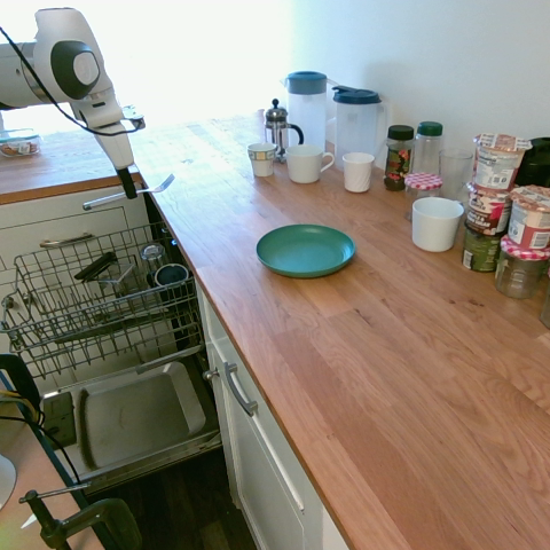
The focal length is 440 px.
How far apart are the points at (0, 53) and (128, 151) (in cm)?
22.5
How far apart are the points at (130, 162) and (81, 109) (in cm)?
11.5
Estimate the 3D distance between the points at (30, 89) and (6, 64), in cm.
4.4
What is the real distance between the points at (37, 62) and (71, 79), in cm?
4.8
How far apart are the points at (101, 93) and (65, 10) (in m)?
0.130
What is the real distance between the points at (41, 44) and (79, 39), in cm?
7.5
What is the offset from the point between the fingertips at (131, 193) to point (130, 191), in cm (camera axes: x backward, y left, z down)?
1.3, -0.3, 0.0
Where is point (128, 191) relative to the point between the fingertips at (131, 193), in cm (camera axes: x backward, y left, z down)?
1.4, -0.1, 0.0
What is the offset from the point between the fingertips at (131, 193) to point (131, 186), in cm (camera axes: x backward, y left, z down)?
2.0, -0.8, -1.1
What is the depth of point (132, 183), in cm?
92.9
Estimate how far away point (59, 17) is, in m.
0.708
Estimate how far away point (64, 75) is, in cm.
68.1
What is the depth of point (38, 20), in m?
0.709
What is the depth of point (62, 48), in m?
0.678
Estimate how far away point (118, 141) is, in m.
0.797
